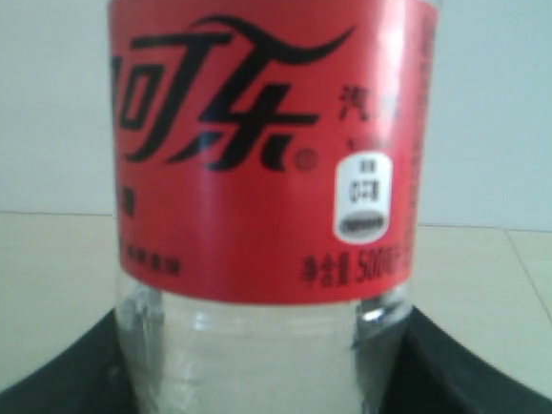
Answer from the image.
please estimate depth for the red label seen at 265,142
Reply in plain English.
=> The depth of the red label seen at 265,142 is 2.6in.
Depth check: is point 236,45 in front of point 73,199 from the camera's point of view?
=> yes
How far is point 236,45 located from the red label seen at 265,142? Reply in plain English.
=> The Euclidean distance from point 236,45 to the red label seen at 265,142 measures 0.5in.
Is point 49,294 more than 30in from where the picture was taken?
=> no
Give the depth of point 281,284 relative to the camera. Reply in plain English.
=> The photo places point 281,284 at a depth of 2.8in.
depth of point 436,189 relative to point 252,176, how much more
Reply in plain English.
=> The difference in camera distance, point 436,189 minus point 252,176, is 21.5in.
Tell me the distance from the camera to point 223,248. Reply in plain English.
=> Point 223,248 has a depth from the camera of 2.8in.
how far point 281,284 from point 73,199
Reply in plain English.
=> The real-world distance between point 281,284 and point 73,199 is approximately 22.1in.
